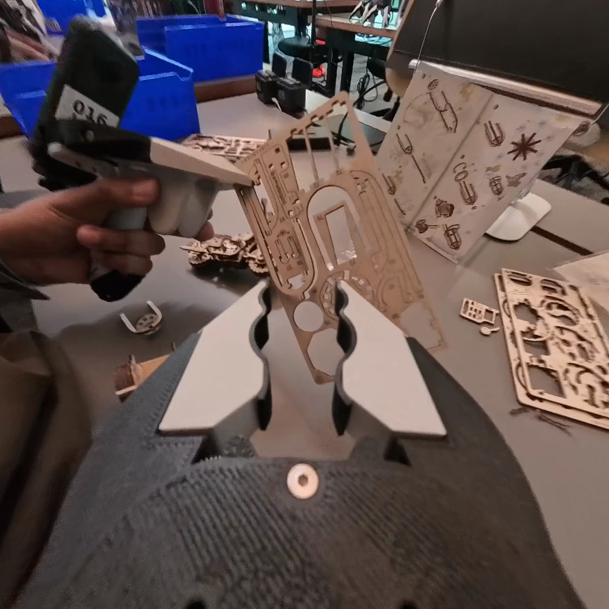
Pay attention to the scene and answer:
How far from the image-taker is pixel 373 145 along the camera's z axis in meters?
0.53

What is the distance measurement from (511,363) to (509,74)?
0.31 meters

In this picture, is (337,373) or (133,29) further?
(133,29)

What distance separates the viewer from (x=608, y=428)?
0.21 m

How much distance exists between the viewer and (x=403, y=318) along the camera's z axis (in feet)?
0.91

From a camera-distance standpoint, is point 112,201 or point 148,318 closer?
point 112,201

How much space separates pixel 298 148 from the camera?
1.718ft

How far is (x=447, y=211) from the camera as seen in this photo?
329 millimetres

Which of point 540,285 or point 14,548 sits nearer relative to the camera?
point 14,548

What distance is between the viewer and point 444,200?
0.33m

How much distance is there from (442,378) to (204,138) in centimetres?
63.9

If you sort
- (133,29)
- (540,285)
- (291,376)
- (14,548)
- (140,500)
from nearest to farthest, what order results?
(140,500), (14,548), (291,376), (540,285), (133,29)

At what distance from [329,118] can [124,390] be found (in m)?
0.70

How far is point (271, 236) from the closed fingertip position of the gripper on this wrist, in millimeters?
47

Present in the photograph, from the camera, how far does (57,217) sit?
0.590 ft

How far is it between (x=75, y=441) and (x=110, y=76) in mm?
281

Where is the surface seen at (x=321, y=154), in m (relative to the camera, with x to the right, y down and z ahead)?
(0.034, -0.300, 0.513)

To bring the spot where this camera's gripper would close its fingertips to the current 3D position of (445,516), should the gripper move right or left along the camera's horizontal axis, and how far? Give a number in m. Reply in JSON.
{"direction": "right", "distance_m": 0.025}

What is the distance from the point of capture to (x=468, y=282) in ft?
1.02

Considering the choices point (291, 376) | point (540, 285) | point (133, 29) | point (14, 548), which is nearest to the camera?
point (14, 548)

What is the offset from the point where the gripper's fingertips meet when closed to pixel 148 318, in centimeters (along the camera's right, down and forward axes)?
(-15.2, 2.8, 9.7)

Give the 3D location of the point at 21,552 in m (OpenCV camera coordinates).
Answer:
(-0.149, 0.130, 0.134)

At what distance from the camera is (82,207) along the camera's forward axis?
17.9 cm

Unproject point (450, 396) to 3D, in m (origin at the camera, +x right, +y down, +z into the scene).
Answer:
(0.041, 0.025, 0.071)

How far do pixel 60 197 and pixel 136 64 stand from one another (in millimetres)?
134

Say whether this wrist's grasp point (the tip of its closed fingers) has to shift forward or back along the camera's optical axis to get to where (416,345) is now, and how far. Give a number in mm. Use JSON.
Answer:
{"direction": "back", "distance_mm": 64}

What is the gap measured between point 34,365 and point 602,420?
454 mm
